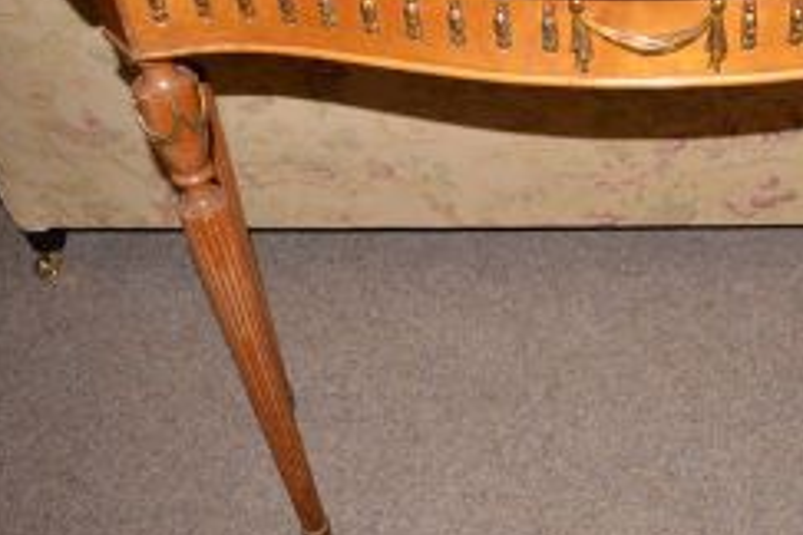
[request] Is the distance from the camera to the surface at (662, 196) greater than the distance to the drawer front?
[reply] yep
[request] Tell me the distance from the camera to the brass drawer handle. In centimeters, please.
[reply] 150cm
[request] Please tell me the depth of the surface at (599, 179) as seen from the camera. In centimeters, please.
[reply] 224cm
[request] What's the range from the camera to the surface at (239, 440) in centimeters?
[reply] 222cm
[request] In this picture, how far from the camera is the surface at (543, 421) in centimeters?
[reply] 223cm
